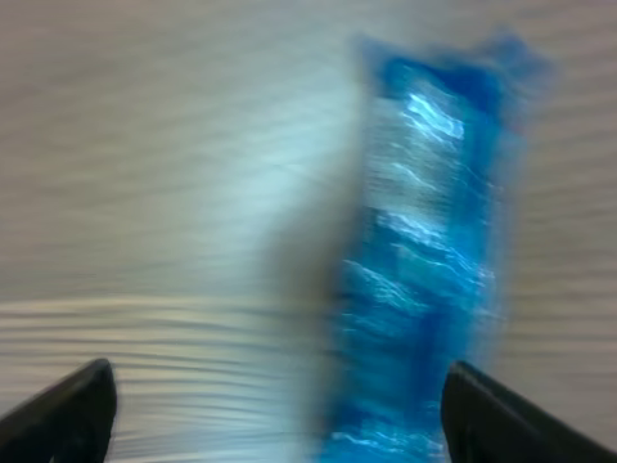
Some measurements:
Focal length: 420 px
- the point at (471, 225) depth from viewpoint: 18.3 centimeters.
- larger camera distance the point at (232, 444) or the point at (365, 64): The point at (232, 444).
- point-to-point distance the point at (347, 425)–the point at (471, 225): 10.9 centimeters.
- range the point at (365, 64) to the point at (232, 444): 19.1 centimeters.
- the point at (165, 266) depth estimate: 19.8 centimeters.
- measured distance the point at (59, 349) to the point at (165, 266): 7.7 centimeters.
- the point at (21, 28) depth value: 18.7 centimeters.
